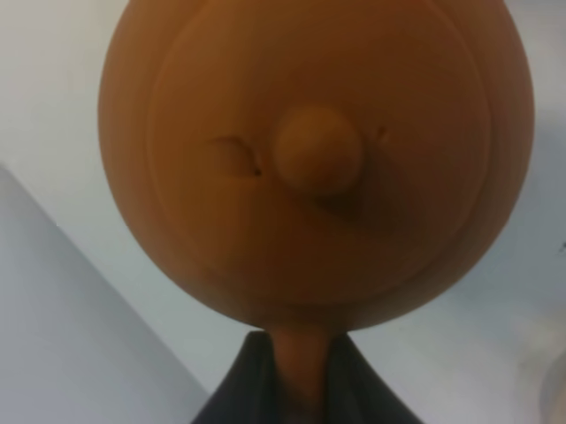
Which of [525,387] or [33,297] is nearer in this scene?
[525,387]

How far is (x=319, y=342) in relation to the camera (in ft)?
0.327

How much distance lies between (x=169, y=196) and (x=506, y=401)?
189mm

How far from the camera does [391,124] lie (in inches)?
3.31

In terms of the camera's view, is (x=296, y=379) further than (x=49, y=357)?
No

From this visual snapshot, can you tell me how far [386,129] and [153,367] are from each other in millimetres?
333

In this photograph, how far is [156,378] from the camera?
380 millimetres

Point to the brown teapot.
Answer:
(309, 159)

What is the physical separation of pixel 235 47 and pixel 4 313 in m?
0.333

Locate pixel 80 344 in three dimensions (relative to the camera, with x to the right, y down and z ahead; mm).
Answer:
(-141, 88, 366)

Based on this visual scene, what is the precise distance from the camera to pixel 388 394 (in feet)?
0.303

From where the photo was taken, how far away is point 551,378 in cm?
20.3

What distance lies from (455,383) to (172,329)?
180 mm

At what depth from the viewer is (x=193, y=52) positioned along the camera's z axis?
84mm

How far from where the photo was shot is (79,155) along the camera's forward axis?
0.283 m

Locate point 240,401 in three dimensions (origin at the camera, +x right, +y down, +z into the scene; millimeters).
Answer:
(-8, 31, 89)

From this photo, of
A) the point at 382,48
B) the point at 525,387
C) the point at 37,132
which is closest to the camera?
the point at 382,48

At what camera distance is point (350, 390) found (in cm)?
9.2
